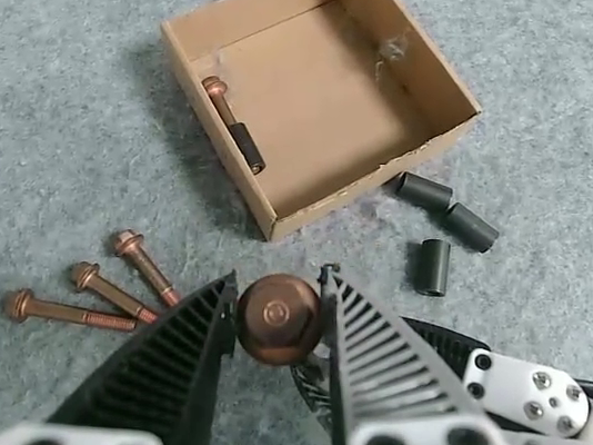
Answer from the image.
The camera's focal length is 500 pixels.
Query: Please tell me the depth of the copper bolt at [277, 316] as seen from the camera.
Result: roughly 12.3 cm
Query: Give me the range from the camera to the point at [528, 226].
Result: roughly 35.5 cm
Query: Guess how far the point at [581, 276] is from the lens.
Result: roughly 34.8 cm
